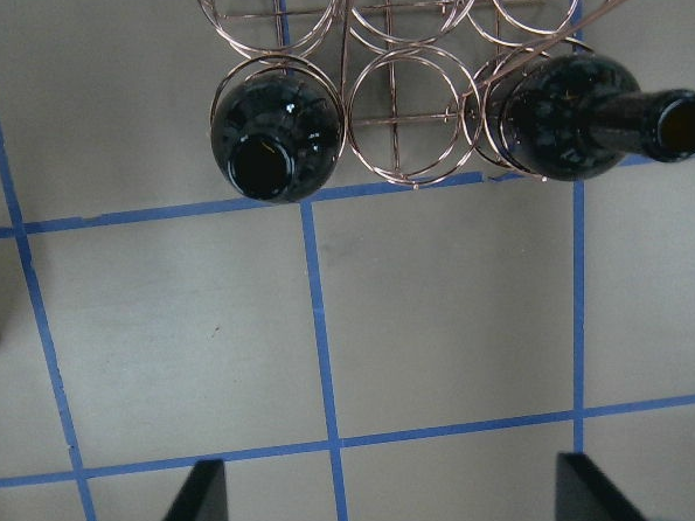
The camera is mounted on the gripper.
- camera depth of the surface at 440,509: 53.8 cm
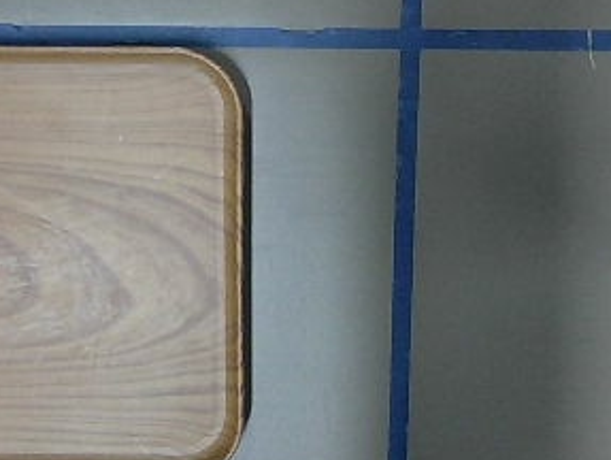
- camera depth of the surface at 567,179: 49.3 cm
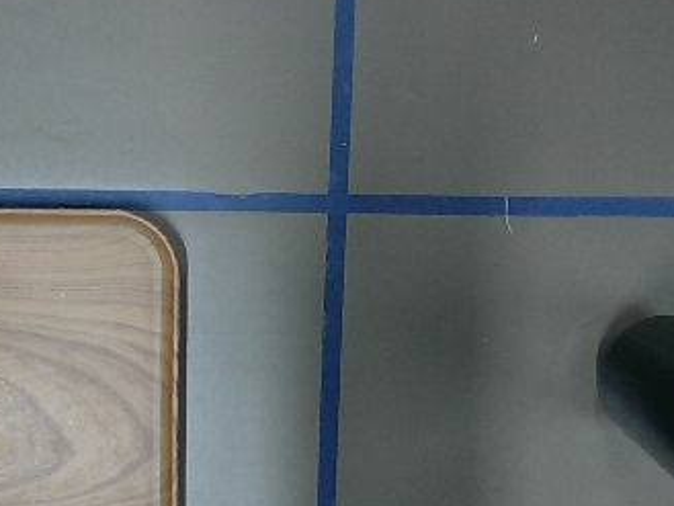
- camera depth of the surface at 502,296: 51.2 cm
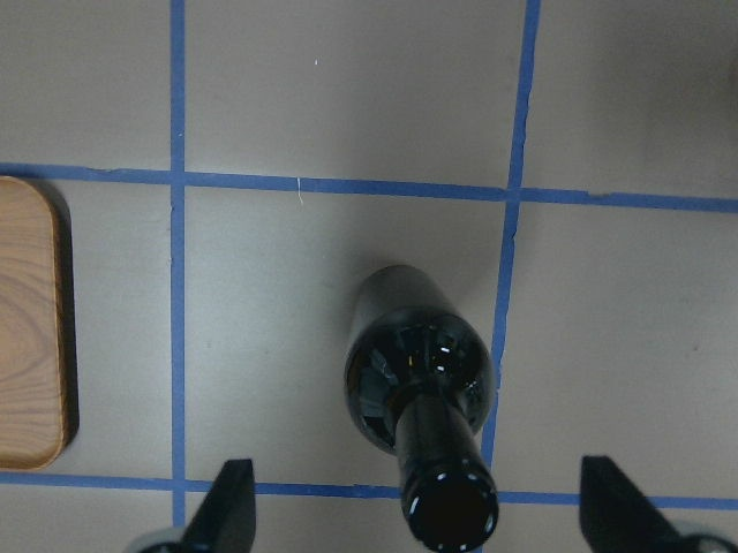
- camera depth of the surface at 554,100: 37.6 cm
